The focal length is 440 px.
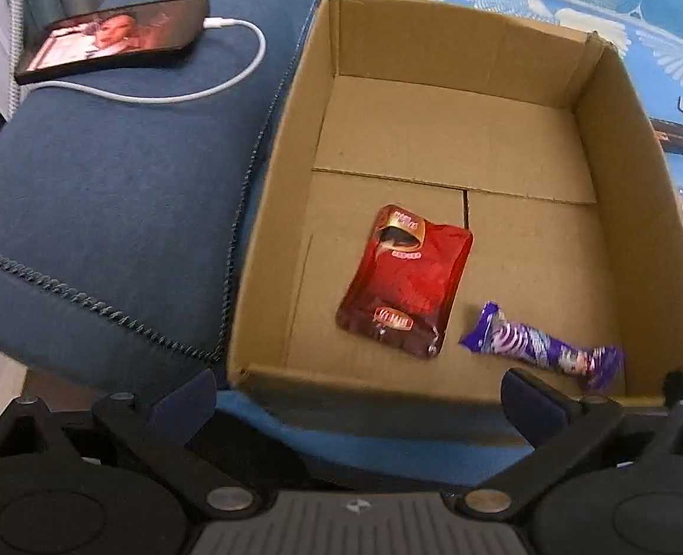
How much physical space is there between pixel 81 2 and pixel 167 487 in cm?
85.2

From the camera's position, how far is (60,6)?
0.550 metres

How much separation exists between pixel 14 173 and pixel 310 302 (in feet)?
0.754

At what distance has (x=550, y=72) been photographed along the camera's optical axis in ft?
1.217

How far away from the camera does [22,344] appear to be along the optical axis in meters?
0.188

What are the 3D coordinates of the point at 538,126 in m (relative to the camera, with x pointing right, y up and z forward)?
(0.200, 0.155, 0.398)

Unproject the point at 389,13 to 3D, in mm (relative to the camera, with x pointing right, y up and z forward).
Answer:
(42, 242, 350)

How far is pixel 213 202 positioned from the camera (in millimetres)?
292

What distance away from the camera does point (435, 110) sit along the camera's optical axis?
406 millimetres

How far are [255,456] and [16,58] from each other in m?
0.663

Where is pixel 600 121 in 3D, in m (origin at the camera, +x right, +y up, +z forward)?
(0.249, 0.150, 0.352)

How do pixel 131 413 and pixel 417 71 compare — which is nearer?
pixel 131 413

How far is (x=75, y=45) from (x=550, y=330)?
1.406 ft

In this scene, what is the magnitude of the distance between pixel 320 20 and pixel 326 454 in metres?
0.347

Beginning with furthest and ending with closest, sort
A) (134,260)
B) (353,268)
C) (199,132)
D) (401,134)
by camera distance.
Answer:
(401,134), (353,268), (199,132), (134,260)

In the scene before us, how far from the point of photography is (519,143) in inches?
15.34

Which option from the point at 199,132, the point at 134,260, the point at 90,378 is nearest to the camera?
the point at 90,378

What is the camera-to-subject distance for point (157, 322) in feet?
0.796

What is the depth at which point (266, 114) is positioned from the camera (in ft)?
1.160

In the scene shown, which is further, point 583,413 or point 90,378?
point 90,378

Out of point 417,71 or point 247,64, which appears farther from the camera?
point 417,71

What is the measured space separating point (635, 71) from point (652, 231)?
38.4 centimetres

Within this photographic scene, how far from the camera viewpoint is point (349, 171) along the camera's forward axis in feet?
1.225
